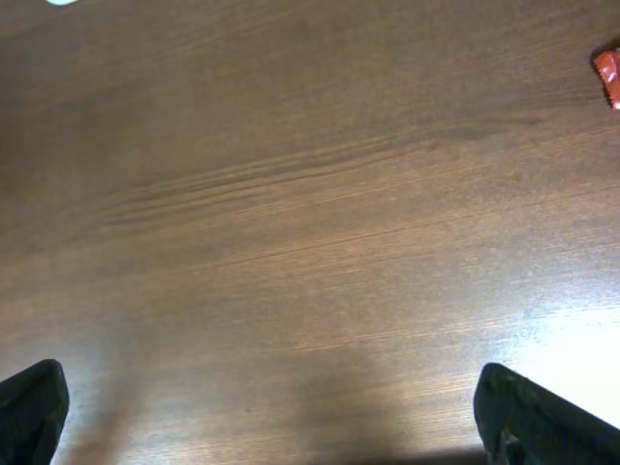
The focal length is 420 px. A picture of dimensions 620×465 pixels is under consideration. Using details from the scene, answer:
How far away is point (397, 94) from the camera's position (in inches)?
17.17

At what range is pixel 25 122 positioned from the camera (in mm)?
493

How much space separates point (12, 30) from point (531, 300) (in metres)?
0.677

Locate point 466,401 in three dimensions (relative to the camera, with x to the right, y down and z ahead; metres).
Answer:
(0.155, 0.167, 0.432)

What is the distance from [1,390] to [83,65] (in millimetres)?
521

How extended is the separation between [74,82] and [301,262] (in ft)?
1.162

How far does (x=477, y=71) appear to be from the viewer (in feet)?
1.399

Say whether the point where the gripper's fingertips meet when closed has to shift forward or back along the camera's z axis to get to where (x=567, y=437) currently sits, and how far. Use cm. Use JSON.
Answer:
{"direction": "back", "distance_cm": 2.3}

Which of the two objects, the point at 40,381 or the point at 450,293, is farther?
the point at 450,293

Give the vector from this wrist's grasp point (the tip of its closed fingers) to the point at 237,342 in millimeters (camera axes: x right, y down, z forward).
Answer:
(-72, 88, 366)

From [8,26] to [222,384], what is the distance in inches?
20.53

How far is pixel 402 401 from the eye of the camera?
439 millimetres

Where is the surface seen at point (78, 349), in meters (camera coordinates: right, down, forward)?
(-0.284, 0.143, 0.486)

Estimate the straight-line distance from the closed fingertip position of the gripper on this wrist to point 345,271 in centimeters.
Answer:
35.3

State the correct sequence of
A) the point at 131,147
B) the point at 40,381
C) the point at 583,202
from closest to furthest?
the point at 40,381 < the point at 583,202 < the point at 131,147

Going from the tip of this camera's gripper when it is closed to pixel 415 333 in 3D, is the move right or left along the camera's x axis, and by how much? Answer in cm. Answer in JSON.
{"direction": "right", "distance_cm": 11.5}

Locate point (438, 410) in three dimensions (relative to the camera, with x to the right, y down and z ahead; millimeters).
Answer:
(128, 179, 435)

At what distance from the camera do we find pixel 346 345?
445mm

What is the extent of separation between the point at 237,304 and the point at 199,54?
284 mm

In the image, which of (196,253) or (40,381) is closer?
(40,381)

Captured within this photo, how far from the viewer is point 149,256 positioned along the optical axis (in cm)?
47.3

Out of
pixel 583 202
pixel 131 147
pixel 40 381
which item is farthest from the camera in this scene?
pixel 131 147

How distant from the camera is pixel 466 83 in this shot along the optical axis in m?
0.428

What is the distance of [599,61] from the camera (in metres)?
0.408

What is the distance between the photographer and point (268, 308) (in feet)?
1.495

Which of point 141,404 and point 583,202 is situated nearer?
point 583,202

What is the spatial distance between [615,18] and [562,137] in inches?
4.55
